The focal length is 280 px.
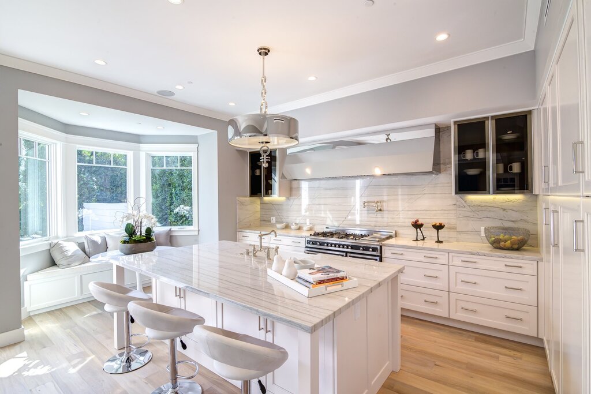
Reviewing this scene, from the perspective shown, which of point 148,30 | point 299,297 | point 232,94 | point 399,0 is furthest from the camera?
point 232,94

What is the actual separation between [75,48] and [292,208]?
3609 mm

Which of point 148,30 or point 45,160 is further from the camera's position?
point 45,160

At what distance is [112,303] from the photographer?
7.16ft

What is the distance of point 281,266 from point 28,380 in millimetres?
2311

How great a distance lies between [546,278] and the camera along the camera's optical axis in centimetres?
234

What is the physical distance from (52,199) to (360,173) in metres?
4.59

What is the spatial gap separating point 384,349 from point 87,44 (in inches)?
147

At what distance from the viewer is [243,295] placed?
5.42ft

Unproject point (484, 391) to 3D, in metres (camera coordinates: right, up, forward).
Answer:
(1.40, -1.44, 2.10)

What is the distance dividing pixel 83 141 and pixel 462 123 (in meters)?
5.52

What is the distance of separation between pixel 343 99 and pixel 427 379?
325 centimetres

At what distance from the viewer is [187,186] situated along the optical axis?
17.9 feet

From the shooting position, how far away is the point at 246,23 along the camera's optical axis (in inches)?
92.6

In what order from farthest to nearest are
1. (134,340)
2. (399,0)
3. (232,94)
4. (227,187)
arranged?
(227,187) → (232,94) → (134,340) → (399,0)

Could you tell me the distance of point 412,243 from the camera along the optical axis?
11.3ft

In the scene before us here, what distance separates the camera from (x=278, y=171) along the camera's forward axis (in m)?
4.96

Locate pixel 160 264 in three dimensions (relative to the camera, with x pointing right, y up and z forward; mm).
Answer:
(-1149, -573, 2410)

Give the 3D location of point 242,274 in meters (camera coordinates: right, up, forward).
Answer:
(-0.39, -0.57, 2.09)

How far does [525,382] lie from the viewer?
7.20 feet

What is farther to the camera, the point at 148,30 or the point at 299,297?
the point at 148,30

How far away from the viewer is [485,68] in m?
2.89

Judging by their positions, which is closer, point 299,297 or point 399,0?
point 299,297
